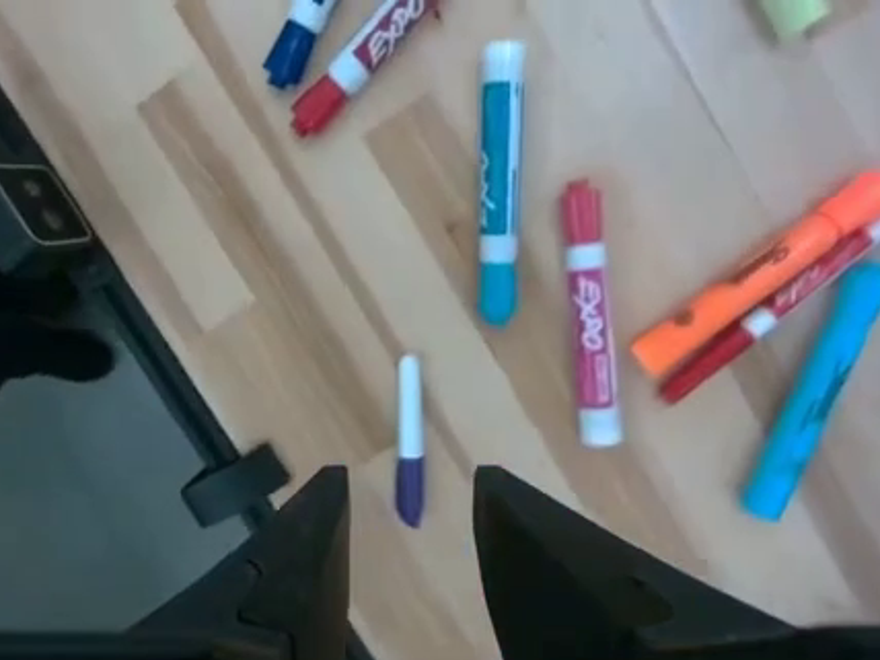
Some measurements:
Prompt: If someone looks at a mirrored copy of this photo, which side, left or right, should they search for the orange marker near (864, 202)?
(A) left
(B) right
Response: A

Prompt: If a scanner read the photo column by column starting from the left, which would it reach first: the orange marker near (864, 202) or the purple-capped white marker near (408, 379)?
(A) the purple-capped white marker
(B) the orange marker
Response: A

